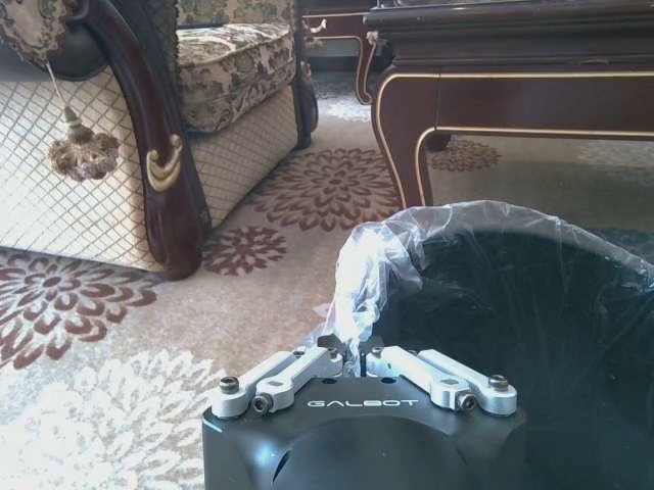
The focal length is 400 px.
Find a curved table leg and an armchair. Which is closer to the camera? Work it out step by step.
Curved table leg: at (405, 97), depth ≈ 71.9 cm
Armchair: at (198, 86), depth ≈ 84.5 cm
Depths: 71.9 < 84.5
Closer to the camera: curved table leg
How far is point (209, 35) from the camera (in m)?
0.97
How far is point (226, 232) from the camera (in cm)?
109.5
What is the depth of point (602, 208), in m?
1.05
